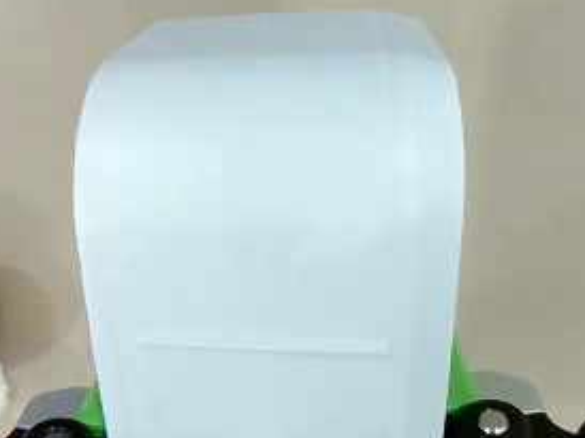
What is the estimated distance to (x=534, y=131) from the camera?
0.24 m

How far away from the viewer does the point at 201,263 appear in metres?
0.10

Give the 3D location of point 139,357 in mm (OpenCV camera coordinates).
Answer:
(-20, 19, 100)

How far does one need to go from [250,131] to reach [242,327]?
25 millimetres

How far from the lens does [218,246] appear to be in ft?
0.31

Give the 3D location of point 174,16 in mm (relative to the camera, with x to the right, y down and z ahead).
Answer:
(-38, -65, 242)

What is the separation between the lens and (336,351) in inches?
3.85

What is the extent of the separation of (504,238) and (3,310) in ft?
0.63

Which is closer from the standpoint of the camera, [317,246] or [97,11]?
[317,246]

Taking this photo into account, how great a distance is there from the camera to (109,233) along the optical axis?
0.10 meters

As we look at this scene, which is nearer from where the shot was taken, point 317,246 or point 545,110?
point 317,246

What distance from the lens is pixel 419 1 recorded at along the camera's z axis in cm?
22.8

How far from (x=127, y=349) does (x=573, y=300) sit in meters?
0.20

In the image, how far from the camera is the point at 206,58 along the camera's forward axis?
96mm

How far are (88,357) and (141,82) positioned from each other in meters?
0.22

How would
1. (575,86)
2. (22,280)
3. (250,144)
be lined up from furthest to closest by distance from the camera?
(22,280)
(575,86)
(250,144)

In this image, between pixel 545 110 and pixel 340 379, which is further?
pixel 545 110

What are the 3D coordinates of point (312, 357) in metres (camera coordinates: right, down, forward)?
(0.003, 0.018, 0.098)

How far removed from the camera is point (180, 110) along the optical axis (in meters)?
0.09

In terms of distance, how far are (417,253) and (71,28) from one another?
0.19 m

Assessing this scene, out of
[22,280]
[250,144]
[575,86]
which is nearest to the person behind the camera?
[250,144]

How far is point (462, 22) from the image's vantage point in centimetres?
22.9

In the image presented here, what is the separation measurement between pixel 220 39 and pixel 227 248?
2.9 cm
